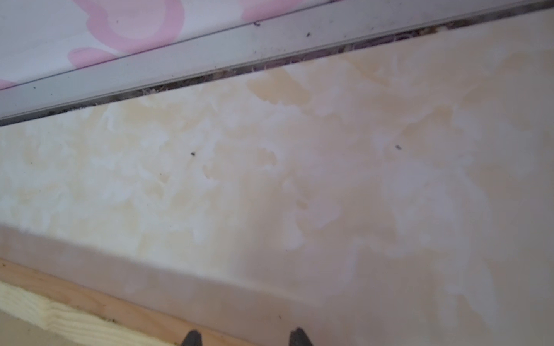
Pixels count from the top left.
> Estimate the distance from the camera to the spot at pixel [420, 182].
11.2 centimeters
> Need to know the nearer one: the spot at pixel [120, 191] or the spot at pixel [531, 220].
the spot at pixel [531, 220]
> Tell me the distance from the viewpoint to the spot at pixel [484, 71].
11.5 centimeters
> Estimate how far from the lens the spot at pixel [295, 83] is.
12.6 centimeters
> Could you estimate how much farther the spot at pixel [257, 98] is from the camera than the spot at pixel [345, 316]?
2.1 centimeters
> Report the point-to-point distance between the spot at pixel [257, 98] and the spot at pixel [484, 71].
9.0 centimeters
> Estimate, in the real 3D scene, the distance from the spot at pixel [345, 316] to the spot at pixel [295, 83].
9.8 centimeters
